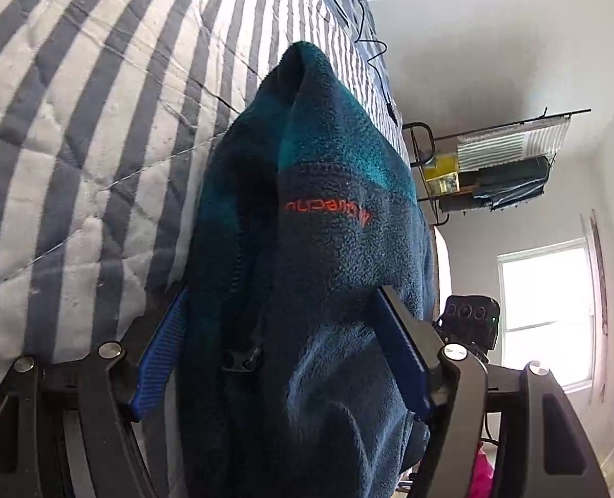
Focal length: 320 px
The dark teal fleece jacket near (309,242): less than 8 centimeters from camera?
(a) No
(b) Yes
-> a
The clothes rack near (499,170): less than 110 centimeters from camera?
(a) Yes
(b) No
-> b
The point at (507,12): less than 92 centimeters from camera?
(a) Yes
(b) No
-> b
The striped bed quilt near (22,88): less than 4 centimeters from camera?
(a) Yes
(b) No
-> b
